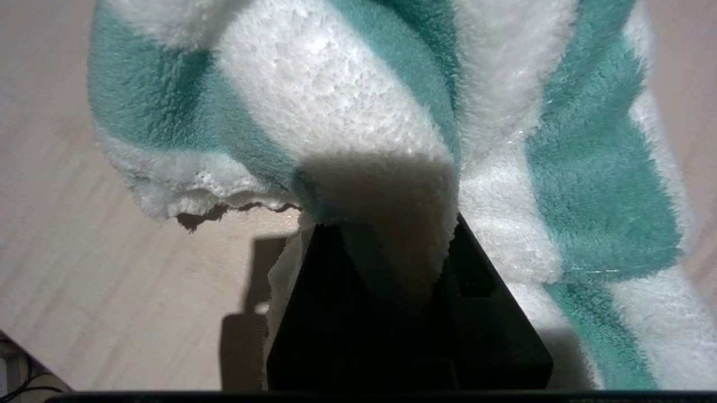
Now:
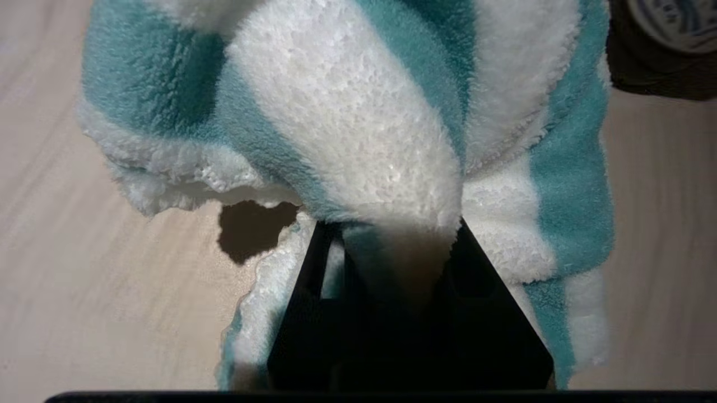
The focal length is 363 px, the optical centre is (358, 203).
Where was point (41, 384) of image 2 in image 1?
out of view
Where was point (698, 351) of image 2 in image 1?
out of view
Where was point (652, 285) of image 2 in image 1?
out of view
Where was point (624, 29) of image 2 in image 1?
out of view
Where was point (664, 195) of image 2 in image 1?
out of view
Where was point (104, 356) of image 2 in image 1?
out of view
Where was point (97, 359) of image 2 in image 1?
out of view
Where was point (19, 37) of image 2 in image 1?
out of view
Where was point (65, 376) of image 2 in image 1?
out of view
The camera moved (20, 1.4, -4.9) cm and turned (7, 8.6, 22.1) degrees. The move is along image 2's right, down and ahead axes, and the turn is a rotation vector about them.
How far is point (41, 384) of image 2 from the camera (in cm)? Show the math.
Same point in image 1: out of view, so can't triangulate
Depth by eye ≈ 17.2 cm
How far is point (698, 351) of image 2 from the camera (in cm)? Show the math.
Same point in image 1: out of view, so can't triangulate
Depth by eye ≈ 19.8 cm
